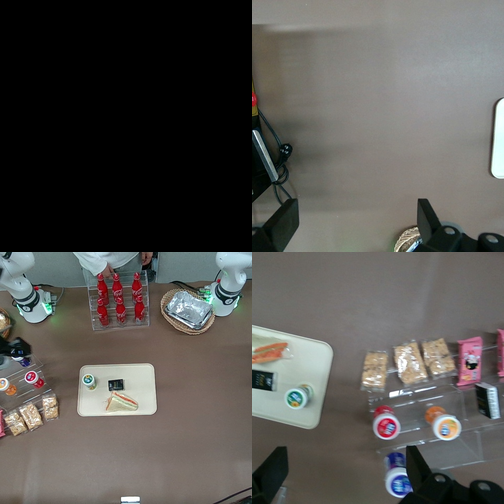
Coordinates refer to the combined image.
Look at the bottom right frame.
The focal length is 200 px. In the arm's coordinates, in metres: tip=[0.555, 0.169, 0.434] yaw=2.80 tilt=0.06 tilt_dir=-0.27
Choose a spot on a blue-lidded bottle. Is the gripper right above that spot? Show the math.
Blue-lidded bottle: at (397, 478)
Where the gripper would land: (366, 379)
Offset right in the picture ~ 0.062 m
Offset up in the picture ~ -0.168 m
Picture right, in the arm's axes = (cos(yaw), sin(yaw)) = (cos(2.80), sin(2.80)) = (-0.942, 0.335)
Picture up, in the arm's axes = (-sin(yaw), cos(yaw)) = (-0.335, -0.942)
Move = offset right * picture right + offset up * picture up = 0.062 * (-0.942, 0.335) + (-0.168) * (-0.335, -0.942) = (-0.002, 0.179) m
New position = tip + move = (0.555, 0.169) + (-0.002, 0.179) = (0.553, 0.348) m
Length of the move = sqrt((-0.002)**2 + 0.179**2) = 0.179 m
Lined up (within 0.02 m)? 0.179 >= 0.02, so no
